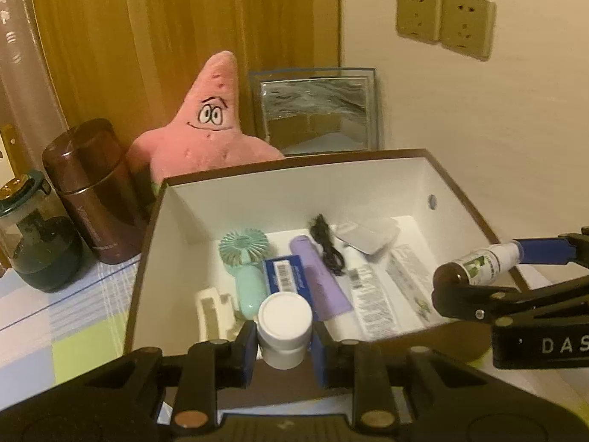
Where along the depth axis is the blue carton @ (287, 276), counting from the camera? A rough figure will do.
12in
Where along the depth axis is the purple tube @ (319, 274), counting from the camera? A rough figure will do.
15in
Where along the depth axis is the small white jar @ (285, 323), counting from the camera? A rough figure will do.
5in
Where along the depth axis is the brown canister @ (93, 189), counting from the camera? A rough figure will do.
14in
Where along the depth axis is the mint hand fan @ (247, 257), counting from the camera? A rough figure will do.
15in
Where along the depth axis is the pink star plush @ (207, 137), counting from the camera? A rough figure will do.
16in
